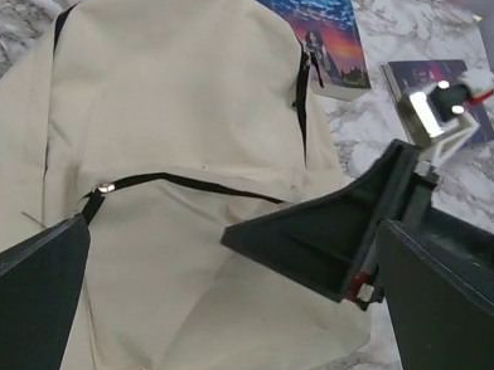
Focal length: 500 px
Q1. To grab the bag seen at (161, 125), do I steer left or right? Reply in plain English.
A1. Left for the bag seen at (161, 125).

Q2. Robot self-check: advance 0.17 m in gripper direction; still short of the bag seen at (161, 125)? Reply YES or NO.
A2. YES

